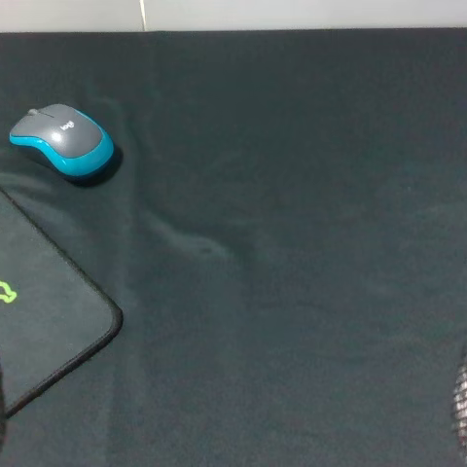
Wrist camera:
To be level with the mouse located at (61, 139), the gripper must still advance 360 mm.
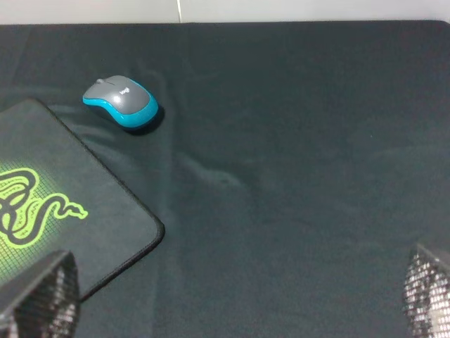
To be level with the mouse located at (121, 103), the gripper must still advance 358 mm.
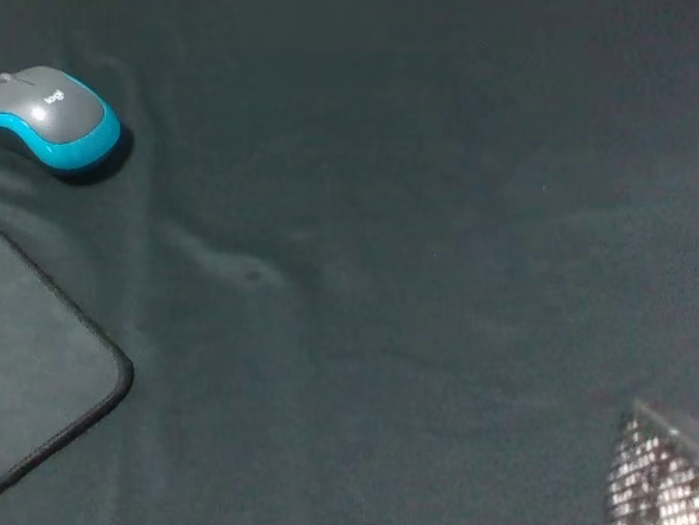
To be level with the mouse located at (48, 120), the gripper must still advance 358 mm.
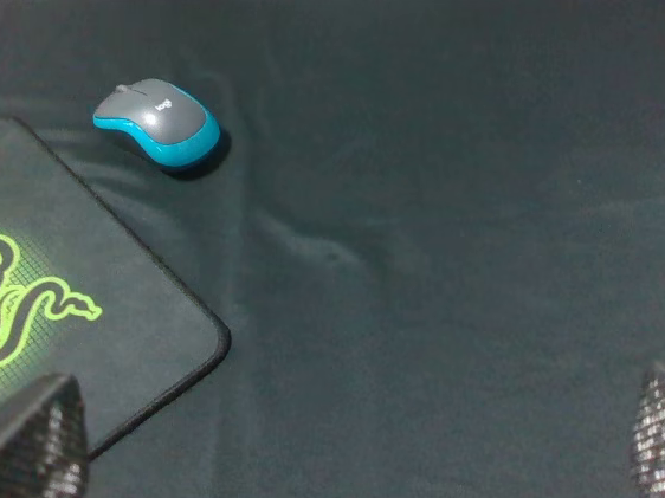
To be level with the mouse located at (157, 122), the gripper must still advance 360 mm.
